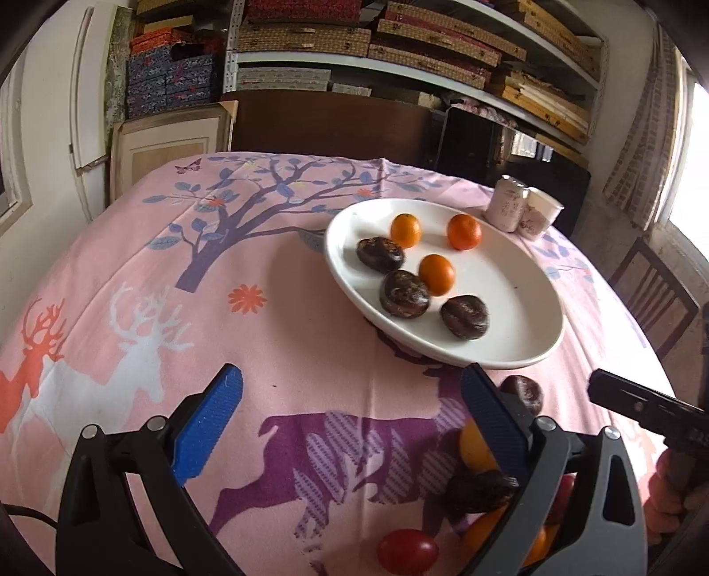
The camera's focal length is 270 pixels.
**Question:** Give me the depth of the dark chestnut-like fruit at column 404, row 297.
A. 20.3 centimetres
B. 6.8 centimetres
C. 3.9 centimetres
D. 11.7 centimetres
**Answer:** A

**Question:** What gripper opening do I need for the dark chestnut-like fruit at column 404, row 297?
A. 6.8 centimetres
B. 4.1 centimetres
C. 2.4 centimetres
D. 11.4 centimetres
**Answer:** B

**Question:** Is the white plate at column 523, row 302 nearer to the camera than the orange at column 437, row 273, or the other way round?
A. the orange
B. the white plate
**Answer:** A

